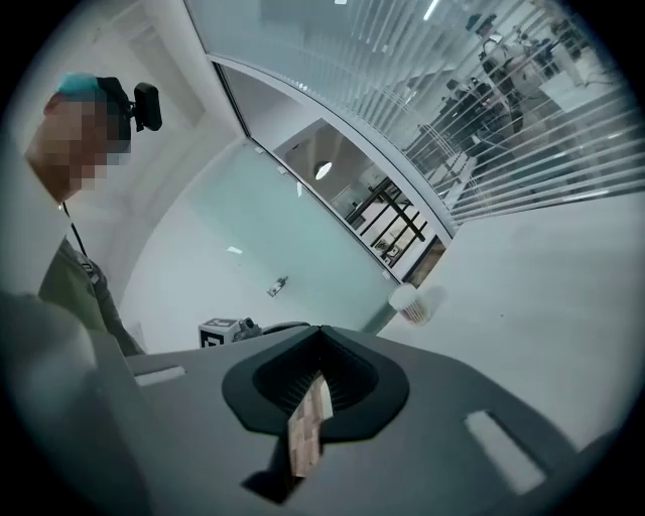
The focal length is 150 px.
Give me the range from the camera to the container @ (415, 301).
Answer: approx. 0.246 meters
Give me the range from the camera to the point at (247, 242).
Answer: approx. 1.257 meters
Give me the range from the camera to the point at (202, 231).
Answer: approx. 1.210 meters
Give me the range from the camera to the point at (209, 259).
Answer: approx. 1.216 meters
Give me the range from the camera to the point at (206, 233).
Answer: approx. 1.214 meters
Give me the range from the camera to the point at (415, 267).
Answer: approx. 1.616 meters
